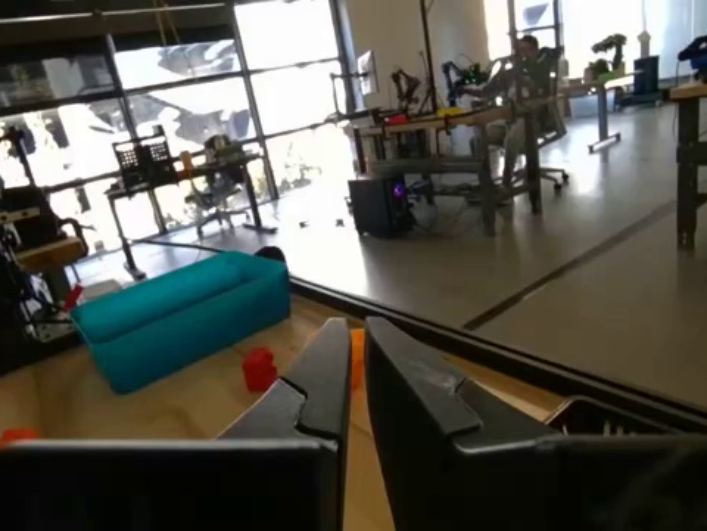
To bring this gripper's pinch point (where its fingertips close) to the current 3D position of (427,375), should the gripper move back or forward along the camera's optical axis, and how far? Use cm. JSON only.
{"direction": "back", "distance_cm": 3.1}

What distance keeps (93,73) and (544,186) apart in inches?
157.26

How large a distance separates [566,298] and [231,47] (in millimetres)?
3776

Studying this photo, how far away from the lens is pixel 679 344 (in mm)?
1875

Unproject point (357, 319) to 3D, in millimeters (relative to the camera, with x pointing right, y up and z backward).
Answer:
(3, -65, -585)

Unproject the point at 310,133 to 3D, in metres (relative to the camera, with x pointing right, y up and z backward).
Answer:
(-0.442, 1.319, -4.787)

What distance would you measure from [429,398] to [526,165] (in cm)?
376.3

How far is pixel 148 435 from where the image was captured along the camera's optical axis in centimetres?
42.8

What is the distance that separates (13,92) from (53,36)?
0.569 m

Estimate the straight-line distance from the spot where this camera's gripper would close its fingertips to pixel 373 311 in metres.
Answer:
0.462

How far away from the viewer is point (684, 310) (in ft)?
6.838

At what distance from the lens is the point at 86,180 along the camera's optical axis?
158.69 inches

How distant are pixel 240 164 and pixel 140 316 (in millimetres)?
3898

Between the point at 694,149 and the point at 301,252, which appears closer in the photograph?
the point at 694,149

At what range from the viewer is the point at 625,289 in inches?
91.88

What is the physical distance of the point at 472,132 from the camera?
341.1cm

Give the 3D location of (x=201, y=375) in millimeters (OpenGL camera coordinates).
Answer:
(-169, -121, -521)

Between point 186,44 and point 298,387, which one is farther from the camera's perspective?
point 186,44

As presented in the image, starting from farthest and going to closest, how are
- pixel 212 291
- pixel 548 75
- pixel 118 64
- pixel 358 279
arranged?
1. pixel 118 64
2. pixel 548 75
3. pixel 358 279
4. pixel 212 291

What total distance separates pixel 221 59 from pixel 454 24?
2138mm

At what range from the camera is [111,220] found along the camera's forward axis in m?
4.161

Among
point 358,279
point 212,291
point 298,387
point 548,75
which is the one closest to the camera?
point 298,387

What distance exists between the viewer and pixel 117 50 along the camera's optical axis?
4009 mm

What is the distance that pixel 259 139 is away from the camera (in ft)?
15.154

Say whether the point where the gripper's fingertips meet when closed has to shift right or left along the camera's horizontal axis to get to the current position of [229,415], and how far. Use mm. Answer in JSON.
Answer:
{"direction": "left", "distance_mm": 118}

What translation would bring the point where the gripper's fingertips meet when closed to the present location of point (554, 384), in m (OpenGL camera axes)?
(0.156, -0.076, -0.283)

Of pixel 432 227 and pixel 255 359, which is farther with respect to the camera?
pixel 432 227
